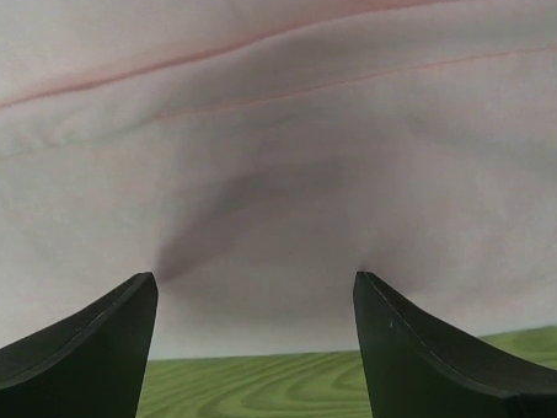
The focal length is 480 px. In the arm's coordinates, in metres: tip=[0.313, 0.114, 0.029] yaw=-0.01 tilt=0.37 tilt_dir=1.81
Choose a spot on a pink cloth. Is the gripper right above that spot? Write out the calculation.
Pink cloth: pixel (251, 113)
Spot straight below the gripper: (258, 260)
Offset right in the picture ≈ 0.000 m
Offset up in the picture ≈ 0.050 m
Picture right, in the arm's axes = (cos(yaw), sin(yaw)) = (cos(-0.01), sin(-0.01)) = (1.000, -0.010)
Picture up, in the arm's axes = (-sin(yaw), cos(yaw)) = (0.010, 1.000)
Move = offset right × picture right + offset up × picture up = 0.000 × (1.000, -0.010) + 0.050 × (0.010, 1.000) = (0.001, 0.050) m
Goal = tip + move = (0.313, 0.114) + (0.001, 0.050) = (0.314, 0.164) m
Distance to move = √(0.001² + 0.050²) = 0.050 m
Lined up (within 0.02 m)? 0.050 ≥ 0.02, so no
